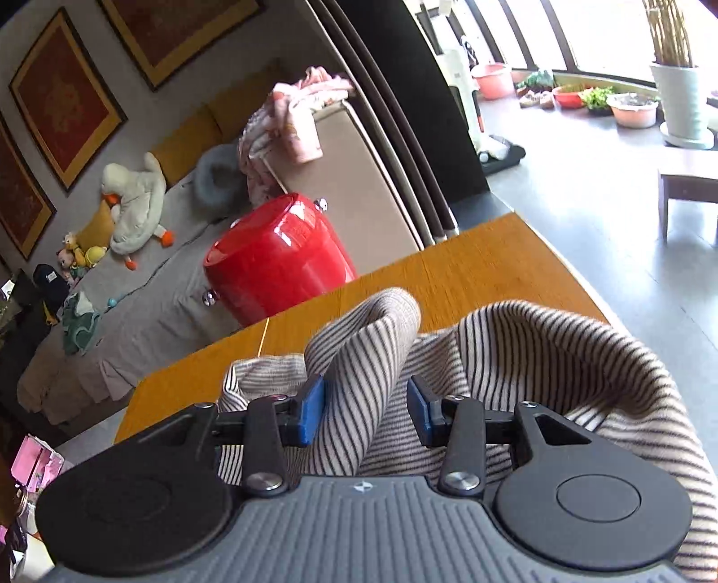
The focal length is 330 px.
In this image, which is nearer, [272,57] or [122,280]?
[272,57]

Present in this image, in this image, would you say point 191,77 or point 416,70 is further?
point 191,77

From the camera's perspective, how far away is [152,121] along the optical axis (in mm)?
1290

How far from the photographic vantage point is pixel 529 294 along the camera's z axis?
0.203m

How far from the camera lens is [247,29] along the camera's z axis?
1.093 metres

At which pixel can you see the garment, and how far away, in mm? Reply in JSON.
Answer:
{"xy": [373, 350], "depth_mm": 137}

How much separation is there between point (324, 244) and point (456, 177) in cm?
97.7

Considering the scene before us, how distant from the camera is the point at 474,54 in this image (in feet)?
9.440

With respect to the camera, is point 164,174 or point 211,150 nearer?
point 211,150

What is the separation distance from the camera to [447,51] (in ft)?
3.966

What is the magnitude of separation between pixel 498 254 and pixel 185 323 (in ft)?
3.325

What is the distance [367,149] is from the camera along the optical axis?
2.412 ft

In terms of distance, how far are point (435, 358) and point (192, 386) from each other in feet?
0.947

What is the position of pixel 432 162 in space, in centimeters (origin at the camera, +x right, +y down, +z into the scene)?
(28.4, -58.0, 125.9)

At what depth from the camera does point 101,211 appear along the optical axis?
1.493 m

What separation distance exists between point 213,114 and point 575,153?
5.899ft

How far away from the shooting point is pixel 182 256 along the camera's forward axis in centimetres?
123.0

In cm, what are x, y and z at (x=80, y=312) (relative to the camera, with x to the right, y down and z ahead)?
(-176.6, 4.9, 153.5)
